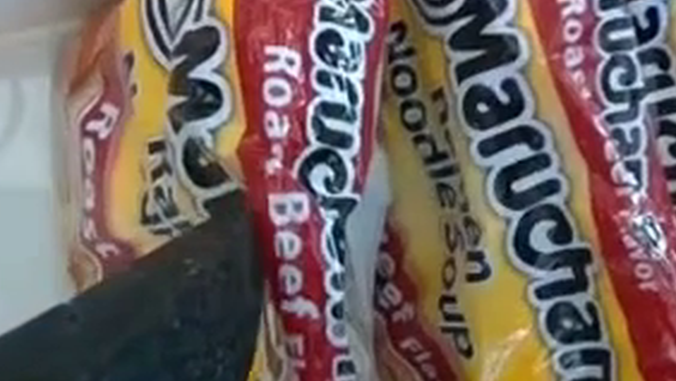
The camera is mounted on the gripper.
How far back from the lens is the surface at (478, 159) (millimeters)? 133 millimeters
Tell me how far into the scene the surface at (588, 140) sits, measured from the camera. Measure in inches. 5.0 inches
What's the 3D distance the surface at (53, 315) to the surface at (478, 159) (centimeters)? 7.8 centimeters
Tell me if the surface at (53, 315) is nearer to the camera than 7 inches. yep
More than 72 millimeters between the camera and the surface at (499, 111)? yep
